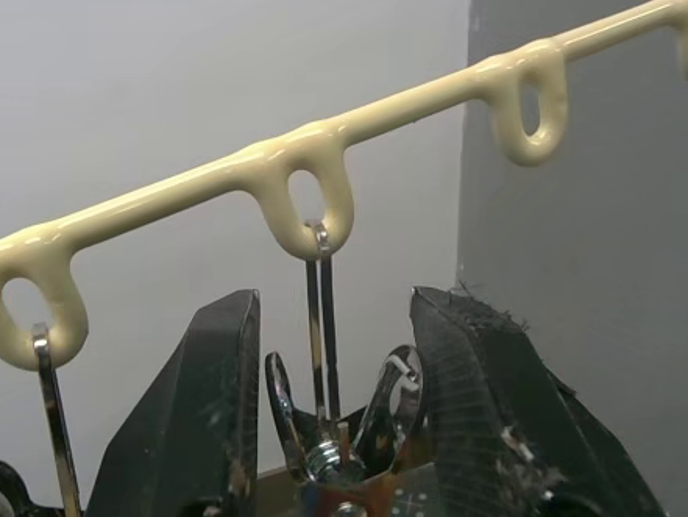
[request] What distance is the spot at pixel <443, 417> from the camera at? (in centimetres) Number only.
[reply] 8.3
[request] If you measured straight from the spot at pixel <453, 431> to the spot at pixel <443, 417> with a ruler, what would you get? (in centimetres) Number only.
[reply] 0.3
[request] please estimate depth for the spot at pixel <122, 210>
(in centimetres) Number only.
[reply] 9.5
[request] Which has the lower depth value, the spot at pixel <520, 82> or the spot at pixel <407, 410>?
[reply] spot at pixel <407, 410>
